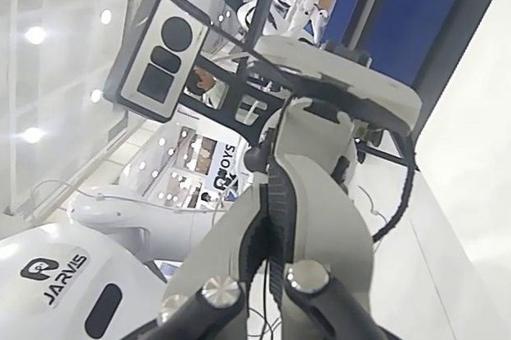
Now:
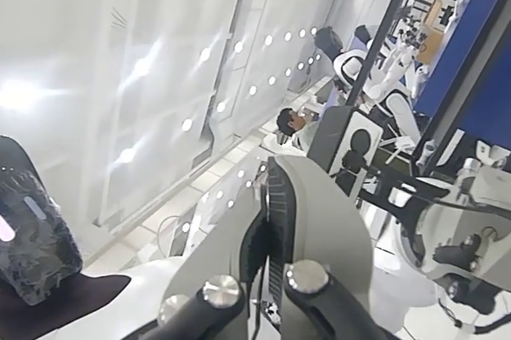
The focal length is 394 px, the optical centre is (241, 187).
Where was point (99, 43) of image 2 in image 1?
out of view
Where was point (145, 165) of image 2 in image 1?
[55, 143]
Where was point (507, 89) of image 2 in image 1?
[399, 26]
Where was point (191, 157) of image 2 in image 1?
[106, 129]
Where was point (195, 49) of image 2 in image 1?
[94, 12]
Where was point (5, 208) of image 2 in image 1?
out of view
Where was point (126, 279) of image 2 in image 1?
out of view
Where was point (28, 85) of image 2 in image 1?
out of view
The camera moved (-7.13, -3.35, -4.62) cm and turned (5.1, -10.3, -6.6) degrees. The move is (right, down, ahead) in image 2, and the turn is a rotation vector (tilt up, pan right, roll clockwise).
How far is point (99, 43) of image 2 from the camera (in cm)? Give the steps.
Same point in image 1: out of view, so can't triangulate
Depth by eye ≈ 427.5 cm
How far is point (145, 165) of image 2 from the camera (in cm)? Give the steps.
Same point in image 1: (55, 143)
Lens distortion: small
Without the rotation = (55, 143) rotated by (-5.1, 10.3, 6.6) degrees = (140, 164)
Disparity in x = 140 - 145 = -5 px, too small to triangulate
Depth by eye ≈ 596.2 cm
